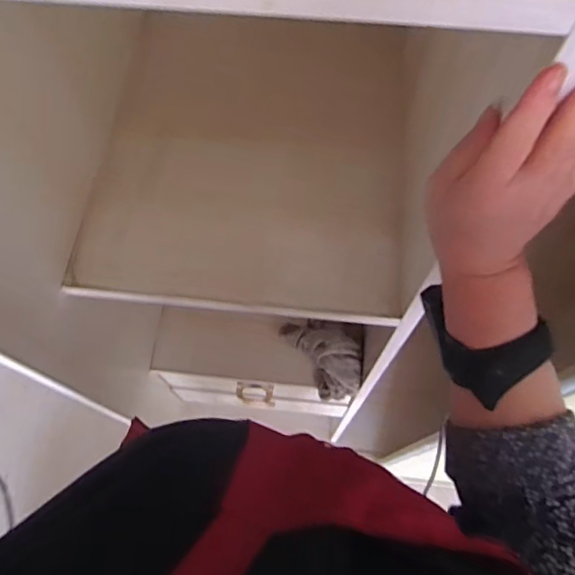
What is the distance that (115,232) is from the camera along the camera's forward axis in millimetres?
656

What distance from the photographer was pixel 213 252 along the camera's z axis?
69.4 centimetres

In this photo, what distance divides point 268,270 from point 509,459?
39.6cm

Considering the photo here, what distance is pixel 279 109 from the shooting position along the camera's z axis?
73.3cm

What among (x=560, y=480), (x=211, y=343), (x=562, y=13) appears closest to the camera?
(x=562, y=13)

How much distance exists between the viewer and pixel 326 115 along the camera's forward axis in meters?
0.730

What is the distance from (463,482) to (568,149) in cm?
25.1

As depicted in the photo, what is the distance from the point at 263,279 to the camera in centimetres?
67.9

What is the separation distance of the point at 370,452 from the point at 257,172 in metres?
1.218

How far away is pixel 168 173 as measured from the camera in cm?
69.4

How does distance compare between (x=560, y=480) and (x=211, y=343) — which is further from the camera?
(x=211, y=343)

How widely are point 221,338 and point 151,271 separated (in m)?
0.530

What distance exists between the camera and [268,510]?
0.267m

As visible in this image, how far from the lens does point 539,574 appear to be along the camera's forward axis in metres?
0.312

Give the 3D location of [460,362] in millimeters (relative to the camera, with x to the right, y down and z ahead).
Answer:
(123, 53, 373)

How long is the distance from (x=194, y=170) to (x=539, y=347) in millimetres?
504

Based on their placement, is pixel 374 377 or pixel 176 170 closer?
pixel 176 170

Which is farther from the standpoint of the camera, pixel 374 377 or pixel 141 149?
pixel 374 377

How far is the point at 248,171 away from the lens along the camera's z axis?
2.373 ft

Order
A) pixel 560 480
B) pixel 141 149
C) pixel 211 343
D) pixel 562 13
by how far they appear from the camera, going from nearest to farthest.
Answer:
pixel 562 13, pixel 560 480, pixel 141 149, pixel 211 343

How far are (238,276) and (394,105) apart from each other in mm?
317

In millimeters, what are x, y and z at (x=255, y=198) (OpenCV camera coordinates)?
(-45, -124, 721)

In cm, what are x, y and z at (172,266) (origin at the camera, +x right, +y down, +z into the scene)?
(-15.0, -2.7, 67.4)
